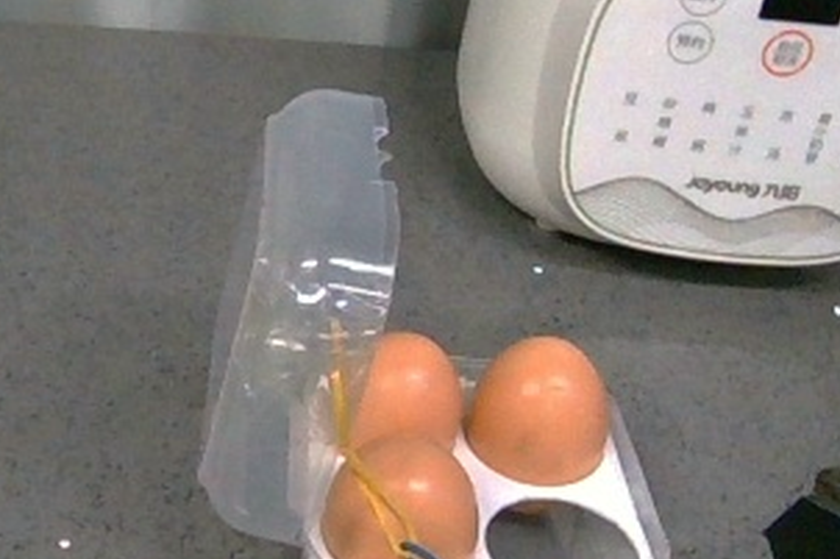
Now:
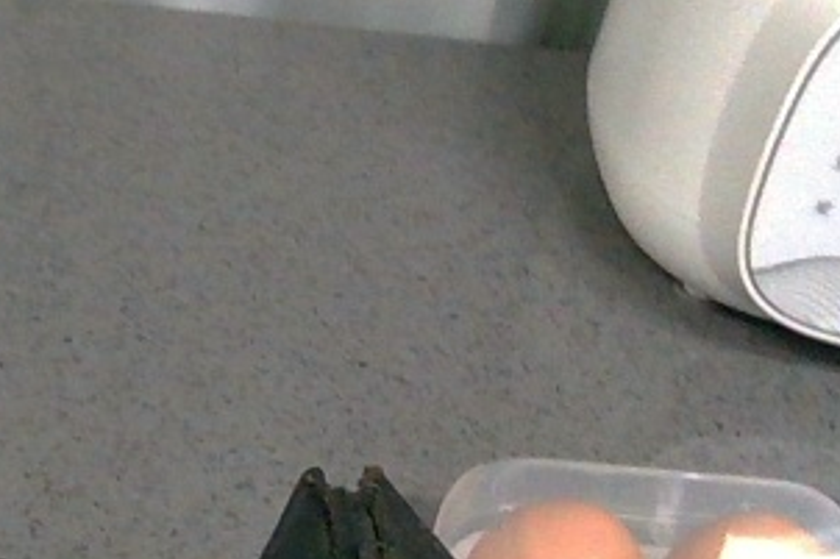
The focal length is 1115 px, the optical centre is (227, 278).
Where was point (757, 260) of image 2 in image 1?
[577, 183]
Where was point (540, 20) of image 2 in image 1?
[427, 27]
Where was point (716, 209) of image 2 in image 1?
[543, 146]
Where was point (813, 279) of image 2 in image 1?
[622, 197]
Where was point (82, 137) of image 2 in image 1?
[33, 128]
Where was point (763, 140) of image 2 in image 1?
[570, 84]
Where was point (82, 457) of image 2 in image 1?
[36, 355]
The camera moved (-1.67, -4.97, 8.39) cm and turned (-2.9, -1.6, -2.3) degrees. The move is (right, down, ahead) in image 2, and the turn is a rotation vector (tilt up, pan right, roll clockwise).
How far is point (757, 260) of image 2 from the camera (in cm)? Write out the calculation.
In image 1: (577, 183)
Lens distortion: small
Without the rotation = (577, 183) rotated by (2.9, 1.6, 2.3) degrees = (618, 140)
Disparity in x = 618 - 757 = -139 px
Pixels from centre = 618 - 227 = 391 px
Depth = (focal length · move right - pixels from centre · move ahead) / disparity = (1115 · (-1.67) - 391 · 8.39) / (-139) = (-1862.05 - 3280.49) / (-139) = -5142.54 / (-139) = 37.0 cm
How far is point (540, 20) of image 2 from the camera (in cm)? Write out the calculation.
In image 1: (427, 27)
Lens distortion: small
Without the rotation = (427, 27) rotated by (2.9, 1.6, 2.3) degrees = (473, -26)
Disparity in x = 473 - 540 = -67 px
Pixels from centre = 473 - 227 = 246 px
Depth = (focal length · move right - pixels from centre · move ahead) / disparity = (1115 · (-1.67) - 246 · 8.39) / (-67) = (-1862.05 - 2063.94) / (-67) = -3925.99 / (-67) = 58.6 cm
